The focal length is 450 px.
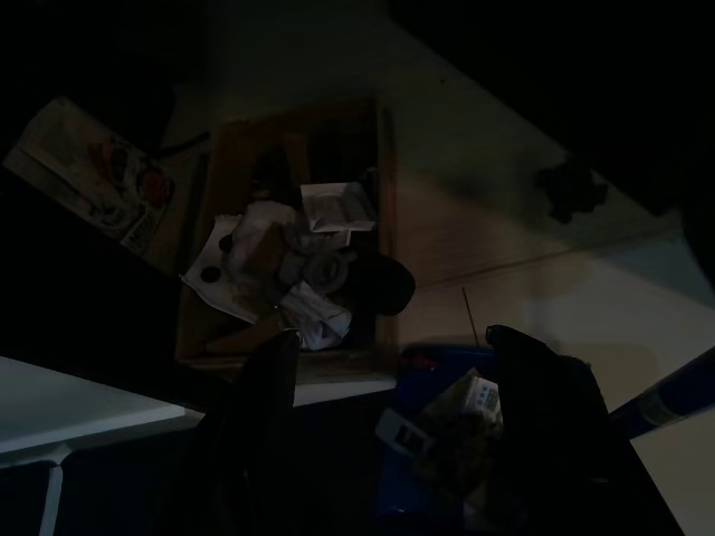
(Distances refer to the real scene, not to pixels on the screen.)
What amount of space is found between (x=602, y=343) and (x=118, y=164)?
0.95m

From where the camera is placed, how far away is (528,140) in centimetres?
86.7

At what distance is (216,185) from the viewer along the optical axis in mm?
805

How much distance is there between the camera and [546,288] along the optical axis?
2.426 ft

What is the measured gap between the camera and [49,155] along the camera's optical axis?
0.89m

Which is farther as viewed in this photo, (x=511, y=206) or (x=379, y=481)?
(x=511, y=206)

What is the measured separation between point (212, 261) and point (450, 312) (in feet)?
1.30

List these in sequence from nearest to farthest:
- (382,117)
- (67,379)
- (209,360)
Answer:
1. (67,379)
2. (209,360)
3. (382,117)

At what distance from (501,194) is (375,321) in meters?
0.40

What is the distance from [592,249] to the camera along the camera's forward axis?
746 mm

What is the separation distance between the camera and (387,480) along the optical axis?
0.67m

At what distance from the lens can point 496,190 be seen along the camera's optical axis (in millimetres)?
845

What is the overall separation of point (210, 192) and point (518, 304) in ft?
1.80

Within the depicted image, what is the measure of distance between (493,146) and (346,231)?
39.6cm

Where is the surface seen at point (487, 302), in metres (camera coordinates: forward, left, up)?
(0.756, -0.222, -0.062)

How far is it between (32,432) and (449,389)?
685 millimetres

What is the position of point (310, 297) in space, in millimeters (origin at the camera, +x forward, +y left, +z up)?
(612, 59, -44)

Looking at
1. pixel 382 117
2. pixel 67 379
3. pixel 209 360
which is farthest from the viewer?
pixel 382 117

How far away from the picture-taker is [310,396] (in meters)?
0.77

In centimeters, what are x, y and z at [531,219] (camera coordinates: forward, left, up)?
(80.3, -31.3, 8.0)

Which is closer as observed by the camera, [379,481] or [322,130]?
[379,481]

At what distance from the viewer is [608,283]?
71.4 cm

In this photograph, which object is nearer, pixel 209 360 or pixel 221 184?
pixel 209 360
